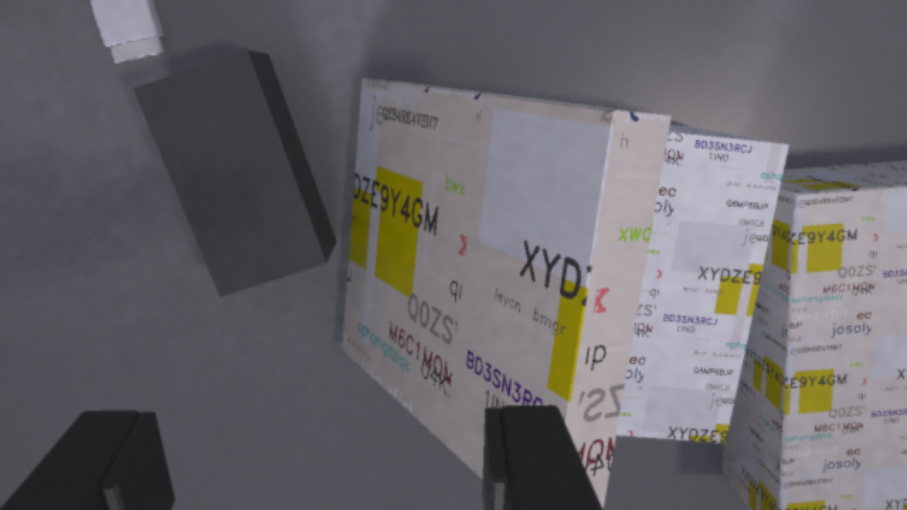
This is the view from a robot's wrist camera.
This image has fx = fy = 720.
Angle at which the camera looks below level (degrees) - 76°
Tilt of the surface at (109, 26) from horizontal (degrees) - 0°
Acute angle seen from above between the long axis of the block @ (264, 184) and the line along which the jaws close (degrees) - 73°
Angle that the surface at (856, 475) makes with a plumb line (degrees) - 90°
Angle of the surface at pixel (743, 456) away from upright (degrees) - 0°
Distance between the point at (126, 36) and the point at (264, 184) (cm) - 8 cm
